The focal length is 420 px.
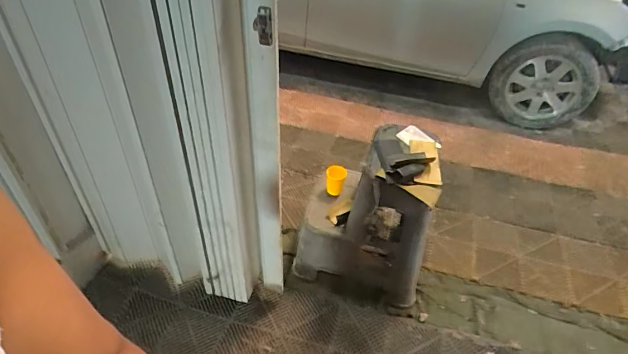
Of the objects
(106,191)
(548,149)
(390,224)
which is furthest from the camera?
(548,149)

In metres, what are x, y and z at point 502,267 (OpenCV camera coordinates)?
(0.830, 0.396, 1.847)

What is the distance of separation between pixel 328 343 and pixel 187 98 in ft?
3.285

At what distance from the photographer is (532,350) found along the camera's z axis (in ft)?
5.158

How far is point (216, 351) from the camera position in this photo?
1485 mm

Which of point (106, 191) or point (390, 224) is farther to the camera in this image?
point (390, 224)

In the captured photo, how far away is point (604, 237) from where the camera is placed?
2.013 meters

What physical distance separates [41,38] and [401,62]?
1.998 m

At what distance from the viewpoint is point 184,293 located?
1.626m

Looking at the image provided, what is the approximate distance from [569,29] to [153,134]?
2.269 meters

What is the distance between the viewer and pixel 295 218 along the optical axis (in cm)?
195.2

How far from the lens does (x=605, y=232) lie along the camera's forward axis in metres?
2.027

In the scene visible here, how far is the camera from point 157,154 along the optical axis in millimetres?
1206

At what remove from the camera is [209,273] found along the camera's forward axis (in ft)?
5.006

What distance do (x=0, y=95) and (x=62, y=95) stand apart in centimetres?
18.3

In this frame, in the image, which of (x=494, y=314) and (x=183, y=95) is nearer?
(x=183, y=95)

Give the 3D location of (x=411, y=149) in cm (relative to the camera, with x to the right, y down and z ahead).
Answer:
(34.2, -9.7, 147.9)

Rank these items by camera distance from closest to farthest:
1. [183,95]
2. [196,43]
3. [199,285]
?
[196,43], [183,95], [199,285]

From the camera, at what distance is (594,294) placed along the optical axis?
5.757 ft

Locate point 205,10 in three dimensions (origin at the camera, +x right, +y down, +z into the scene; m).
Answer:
(-0.225, -0.344, 0.872)

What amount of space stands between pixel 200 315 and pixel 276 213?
0.546m

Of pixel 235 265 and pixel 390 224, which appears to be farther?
pixel 390 224

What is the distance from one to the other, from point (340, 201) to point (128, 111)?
2.880 feet
